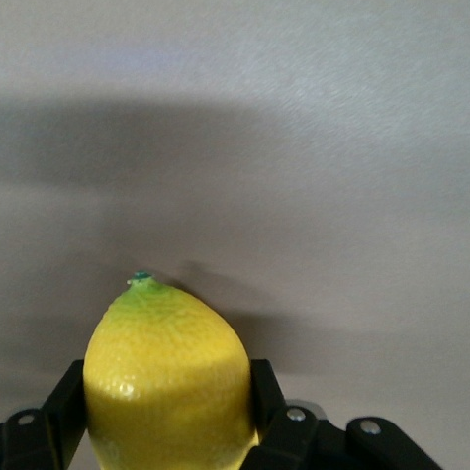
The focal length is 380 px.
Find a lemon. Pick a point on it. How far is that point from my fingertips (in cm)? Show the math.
Where the fingertips would meet: pixel (172, 373), depth: about 16.4 cm
Lemon: pixel (167, 366), depth: about 12.0 cm
Ahead = object depth - fingertip depth = 12.0 - 16.4 = -4.4 cm
Right of the fingertips: about 0.1 cm
Down from the fingertips: about -1.8 cm
Total distance = sqrt(ahead^2 + right^2 + down^2) = sqrt((-4.4)^2 + 0.1^2 + (-1.8)^2) = 4.8 cm
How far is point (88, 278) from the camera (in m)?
0.160
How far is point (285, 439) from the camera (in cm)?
9.8
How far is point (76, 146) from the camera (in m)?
0.143
